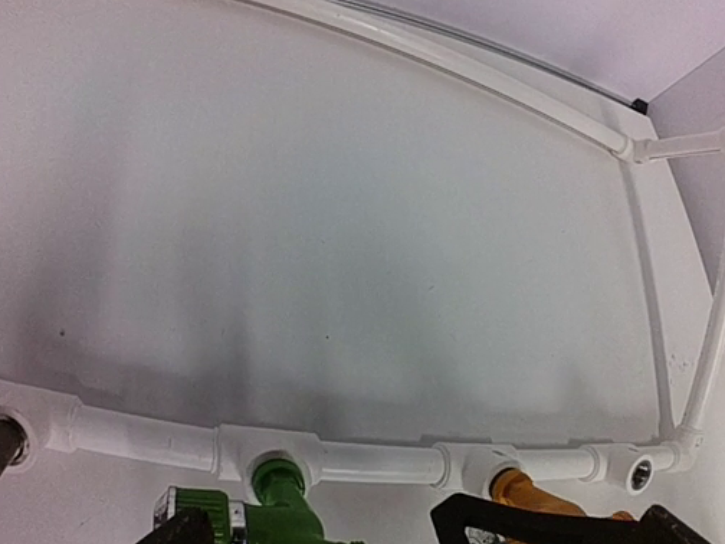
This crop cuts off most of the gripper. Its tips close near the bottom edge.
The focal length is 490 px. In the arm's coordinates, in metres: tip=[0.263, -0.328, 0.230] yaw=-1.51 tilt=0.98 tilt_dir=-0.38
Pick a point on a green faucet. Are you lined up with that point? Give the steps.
Green faucet: pixel (278, 531)
Going straight down, the gripper lands at: (284, 508)
Error right in the image ≈ -0.005 m
Error up in the image ≈ -0.010 m
Image right, in the arm's axes = (cos(yaw), sin(yaw)) = (cos(-1.51), sin(-1.51)) = (0.061, -0.998)
Image up, in the arm's axes = (-sin(yaw), cos(yaw)) = (0.998, 0.061)
Move = error right × image right + error up × image up = -0.005 × (0.061, -0.998) + (-0.010) × (0.998, 0.061) = (-0.010, 0.004) m
Target = tip + move = (0.263, -0.328) + (-0.010, 0.004) = (0.253, -0.324) m
Distance to move = √((-0.010)² + 0.004²) = 0.011 m
Lined up (within 0.02 m)? 0.011 < 0.02, so yes
